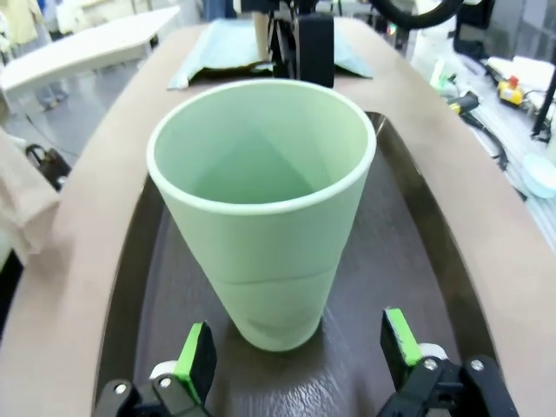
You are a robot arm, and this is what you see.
Report the point-to-point distance between pixel column 274, row 107 and pixel column 122, row 168. (Unit: cm) A rough figure will do. Just the number. -> 30
Looking at this photo, what's the depth of pixel column 506, row 17, in cm? A rough figure will do. Just the number. -> 237
Where along the depth axis is pixel column 514, row 380, counting from the camera, in cm? A rough figure will do. Just the number. -> 18
